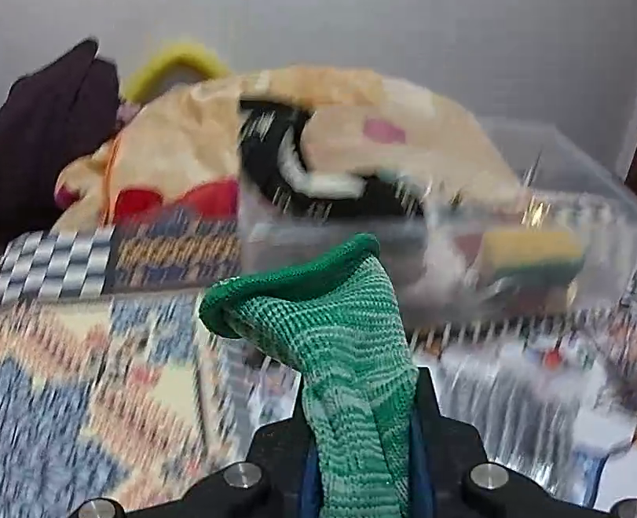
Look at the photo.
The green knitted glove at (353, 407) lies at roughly 9.7 cm from the camera.
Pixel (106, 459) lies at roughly 19.2 cm from the camera.
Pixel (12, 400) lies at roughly 20.8 cm from the camera.
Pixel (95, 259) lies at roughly 30.6 cm from the camera.
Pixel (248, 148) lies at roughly 23.6 cm from the camera.
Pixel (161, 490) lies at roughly 18.4 cm from the camera.
